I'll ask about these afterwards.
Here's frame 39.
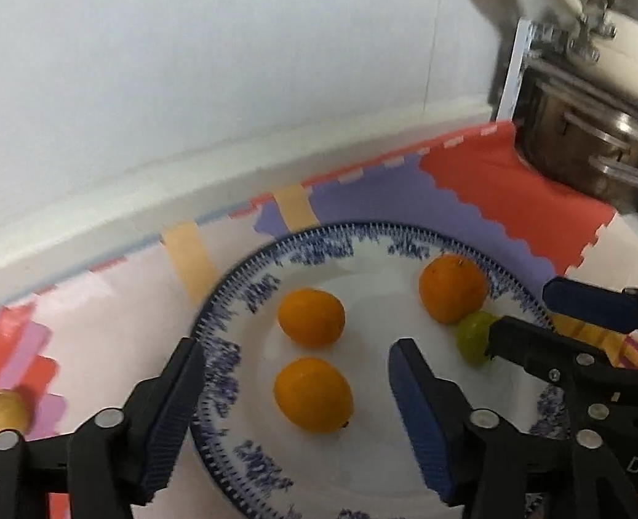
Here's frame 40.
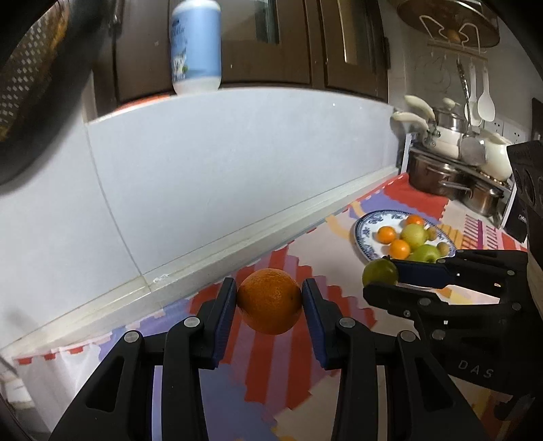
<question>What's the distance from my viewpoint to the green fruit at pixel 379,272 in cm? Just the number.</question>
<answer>13.1</answer>
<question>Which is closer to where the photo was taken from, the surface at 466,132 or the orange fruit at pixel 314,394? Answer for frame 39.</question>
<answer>orange fruit at pixel 314,394</answer>
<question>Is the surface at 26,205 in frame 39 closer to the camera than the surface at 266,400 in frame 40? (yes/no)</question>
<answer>no</answer>
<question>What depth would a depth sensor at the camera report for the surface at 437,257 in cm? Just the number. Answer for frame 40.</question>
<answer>23.2</answer>
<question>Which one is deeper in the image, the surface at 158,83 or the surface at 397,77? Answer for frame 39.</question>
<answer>surface at 397,77</answer>
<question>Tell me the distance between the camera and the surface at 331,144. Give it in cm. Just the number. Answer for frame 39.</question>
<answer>29.6</answer>
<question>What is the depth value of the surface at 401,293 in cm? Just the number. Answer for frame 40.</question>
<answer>10.4</answer>
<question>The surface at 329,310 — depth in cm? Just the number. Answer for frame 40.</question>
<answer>8.8</answer>
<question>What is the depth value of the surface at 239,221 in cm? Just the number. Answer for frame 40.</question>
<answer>28.3</answer>
